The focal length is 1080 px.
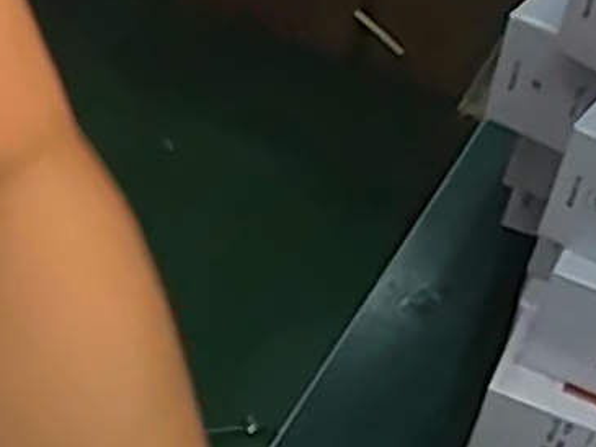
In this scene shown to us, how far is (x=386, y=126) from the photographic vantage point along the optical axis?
1.98m

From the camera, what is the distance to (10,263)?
305mm

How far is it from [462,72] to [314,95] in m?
0.31

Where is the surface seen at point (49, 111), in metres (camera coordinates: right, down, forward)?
(-0.074, -0.033, 0.323)

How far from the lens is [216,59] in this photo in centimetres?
213.1

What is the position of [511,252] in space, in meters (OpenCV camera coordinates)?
(0.162, 0.023, 0.836)

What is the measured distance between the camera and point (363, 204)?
201.2 centimetres

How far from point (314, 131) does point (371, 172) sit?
0.14 metres

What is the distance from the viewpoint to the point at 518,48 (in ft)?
2.07

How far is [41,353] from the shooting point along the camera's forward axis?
12.00 inches

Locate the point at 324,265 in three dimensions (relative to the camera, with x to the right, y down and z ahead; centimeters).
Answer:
(4.8, 8.0, 205.1)

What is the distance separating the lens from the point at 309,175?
2.08 m

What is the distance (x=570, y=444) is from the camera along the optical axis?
1.960 ft

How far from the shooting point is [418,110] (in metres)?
1.94

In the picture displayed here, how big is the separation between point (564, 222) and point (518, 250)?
256mm
